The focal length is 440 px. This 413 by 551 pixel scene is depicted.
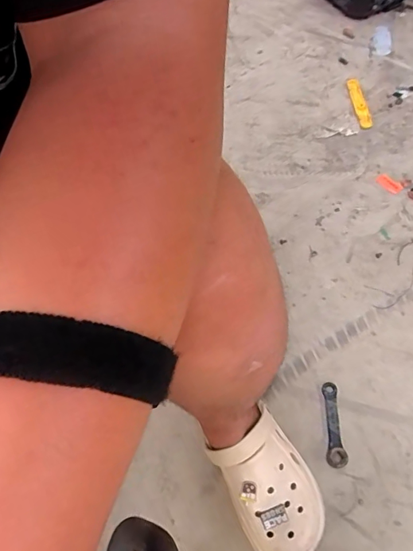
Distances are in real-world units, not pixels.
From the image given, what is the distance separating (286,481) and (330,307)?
0.991 ft

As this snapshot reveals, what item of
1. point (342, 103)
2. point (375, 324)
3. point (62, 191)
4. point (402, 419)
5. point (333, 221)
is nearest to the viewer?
point (62, 191)

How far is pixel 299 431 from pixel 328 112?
2.225ft

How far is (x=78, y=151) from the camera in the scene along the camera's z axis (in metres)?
0.148

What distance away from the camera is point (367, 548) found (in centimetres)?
60.5

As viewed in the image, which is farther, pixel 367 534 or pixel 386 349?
pixel 386 349

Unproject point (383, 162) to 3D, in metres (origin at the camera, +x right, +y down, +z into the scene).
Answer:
(0.357, -0.228, 0.884)

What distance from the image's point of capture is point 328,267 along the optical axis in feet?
2.635

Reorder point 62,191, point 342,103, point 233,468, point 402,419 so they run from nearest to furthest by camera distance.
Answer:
point 62,191, point 233,468, point 402,419, point 342,103

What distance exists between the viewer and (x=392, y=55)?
3.348 ft

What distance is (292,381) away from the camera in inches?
28.04

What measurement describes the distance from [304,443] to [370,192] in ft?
1.585

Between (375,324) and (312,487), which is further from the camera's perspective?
(375,324)

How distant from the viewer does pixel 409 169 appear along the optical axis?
0.894 m

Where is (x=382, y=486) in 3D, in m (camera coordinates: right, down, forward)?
(0.255, 0.305, 0.635)

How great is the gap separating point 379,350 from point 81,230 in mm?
690

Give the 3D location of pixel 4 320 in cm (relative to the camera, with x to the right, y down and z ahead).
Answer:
(-6.3, 1.4, 13.8)

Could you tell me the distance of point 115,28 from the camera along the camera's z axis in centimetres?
16.1

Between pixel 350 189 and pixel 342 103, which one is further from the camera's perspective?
pixel 342 103

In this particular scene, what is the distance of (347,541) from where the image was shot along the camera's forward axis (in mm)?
609

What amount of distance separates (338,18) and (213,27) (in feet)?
3.613

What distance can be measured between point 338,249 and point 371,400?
0.275 m

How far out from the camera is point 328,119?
3.135 feet
